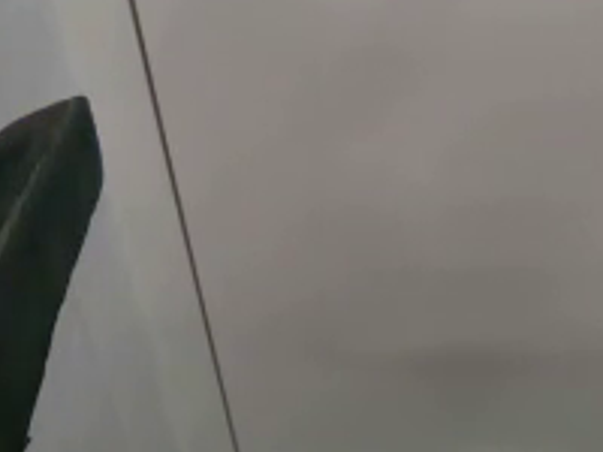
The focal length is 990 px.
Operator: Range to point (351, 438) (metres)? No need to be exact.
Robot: Roughly 0.68 m from the viewpoint.
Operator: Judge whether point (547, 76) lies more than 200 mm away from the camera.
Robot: Yes.
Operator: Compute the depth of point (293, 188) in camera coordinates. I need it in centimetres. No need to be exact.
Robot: 49 cm, roughly.
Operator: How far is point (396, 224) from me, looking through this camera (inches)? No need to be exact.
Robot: 20 in.
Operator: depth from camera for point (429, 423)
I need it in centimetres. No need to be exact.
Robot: Looks like 66 cm.
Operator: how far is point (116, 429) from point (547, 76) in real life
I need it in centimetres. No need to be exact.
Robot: ~28 cm
